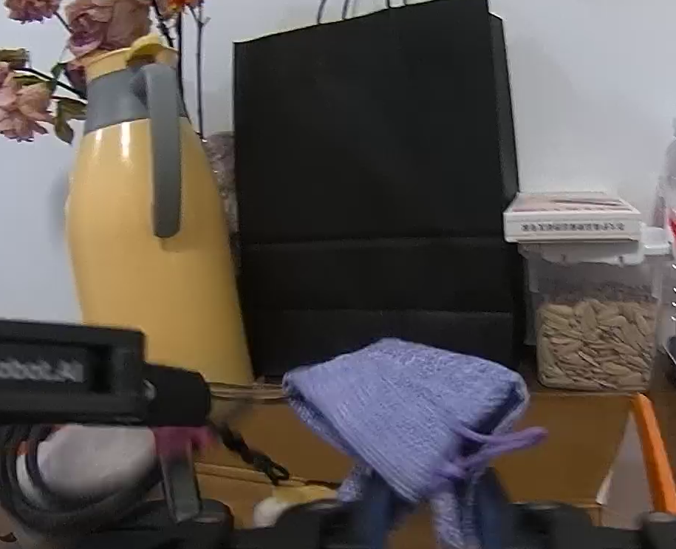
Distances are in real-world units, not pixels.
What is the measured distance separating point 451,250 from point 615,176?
19.1 centimetres

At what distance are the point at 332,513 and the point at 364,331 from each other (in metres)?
0.39

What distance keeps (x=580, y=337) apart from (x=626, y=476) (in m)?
0.19

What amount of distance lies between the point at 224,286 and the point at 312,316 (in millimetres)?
96

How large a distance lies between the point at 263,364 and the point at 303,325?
0.215ft

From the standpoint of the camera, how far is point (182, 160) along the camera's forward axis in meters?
0.40

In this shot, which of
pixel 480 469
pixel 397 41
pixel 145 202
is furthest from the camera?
pixel 397 41

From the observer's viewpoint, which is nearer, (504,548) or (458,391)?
(504,548)

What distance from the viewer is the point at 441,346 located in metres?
0.45

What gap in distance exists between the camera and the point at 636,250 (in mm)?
344

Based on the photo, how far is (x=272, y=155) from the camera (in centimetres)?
49.5

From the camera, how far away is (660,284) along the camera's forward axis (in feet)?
1.17

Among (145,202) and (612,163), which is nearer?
(145,202)

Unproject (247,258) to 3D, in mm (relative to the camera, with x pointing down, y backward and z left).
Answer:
(-16, -520, 86)

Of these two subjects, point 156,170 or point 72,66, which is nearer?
point 156,170

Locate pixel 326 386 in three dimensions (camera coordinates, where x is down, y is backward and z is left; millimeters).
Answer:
(31, -152, 4)

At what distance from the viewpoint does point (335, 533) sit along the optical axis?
0.09m

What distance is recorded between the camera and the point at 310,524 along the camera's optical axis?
0.278 feet

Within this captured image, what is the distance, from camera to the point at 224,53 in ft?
2.00

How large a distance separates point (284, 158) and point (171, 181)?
5.85 inches

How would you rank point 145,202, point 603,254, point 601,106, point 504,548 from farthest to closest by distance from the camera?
point 601,106, point 145,202, point 603,254, point 504,548

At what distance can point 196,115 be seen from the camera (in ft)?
2.04

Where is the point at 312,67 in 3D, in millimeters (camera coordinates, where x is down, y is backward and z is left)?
(-184, -466, 28)
